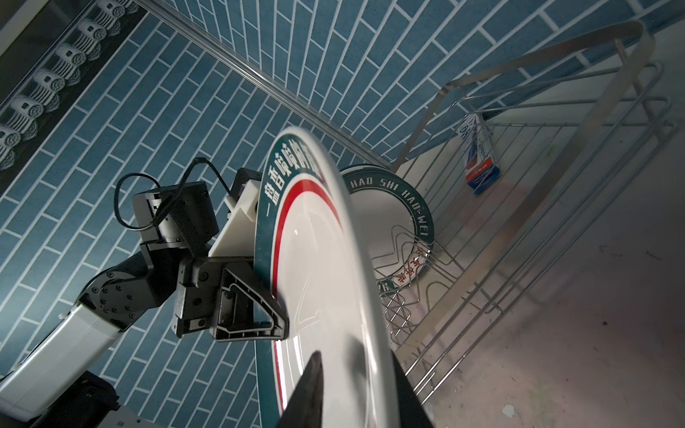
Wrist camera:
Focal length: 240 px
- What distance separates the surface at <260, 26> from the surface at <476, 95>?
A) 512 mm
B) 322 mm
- A
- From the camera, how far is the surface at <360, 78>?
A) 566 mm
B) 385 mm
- A
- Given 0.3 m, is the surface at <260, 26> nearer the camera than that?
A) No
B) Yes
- A
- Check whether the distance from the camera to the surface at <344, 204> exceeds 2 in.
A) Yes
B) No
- A
